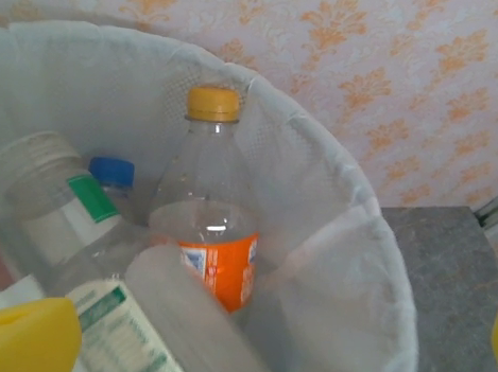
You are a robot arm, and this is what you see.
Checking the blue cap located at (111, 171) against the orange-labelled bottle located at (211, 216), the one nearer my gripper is the orange-labelled bottle.
